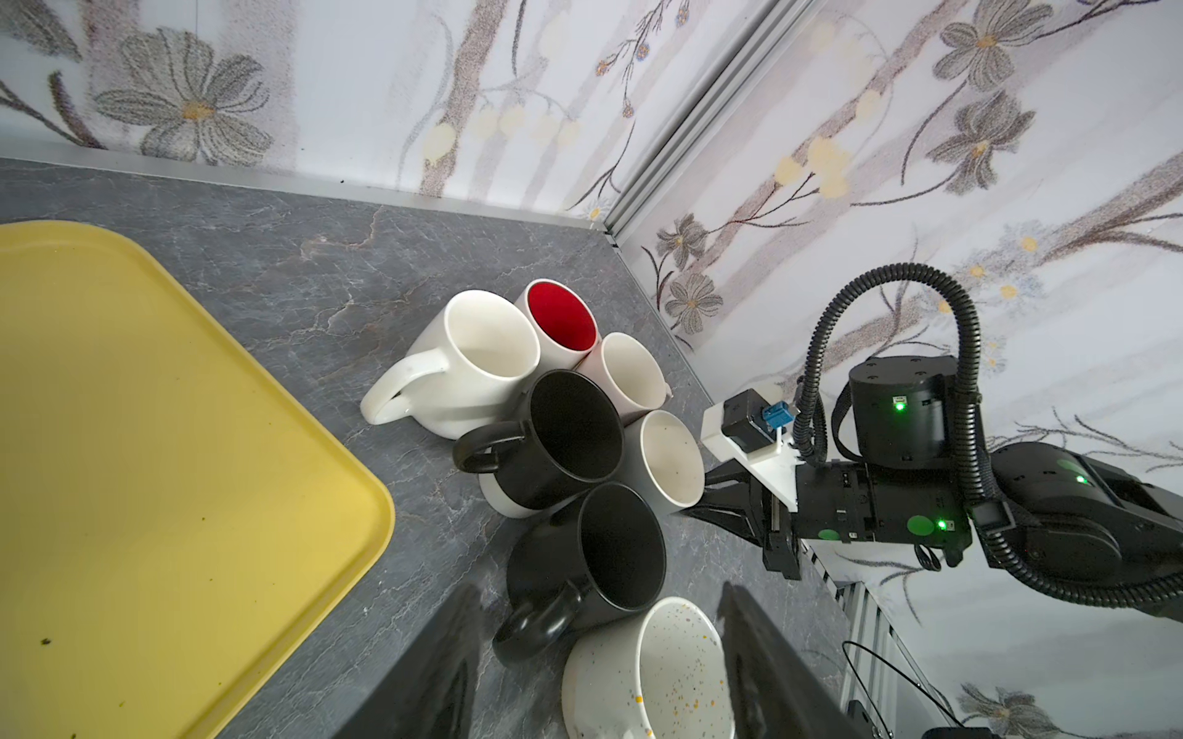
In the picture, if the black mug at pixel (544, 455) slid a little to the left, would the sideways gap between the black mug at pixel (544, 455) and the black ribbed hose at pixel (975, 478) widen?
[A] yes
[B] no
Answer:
[A]
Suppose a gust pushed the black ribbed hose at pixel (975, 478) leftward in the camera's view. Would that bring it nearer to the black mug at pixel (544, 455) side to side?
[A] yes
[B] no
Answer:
[A]
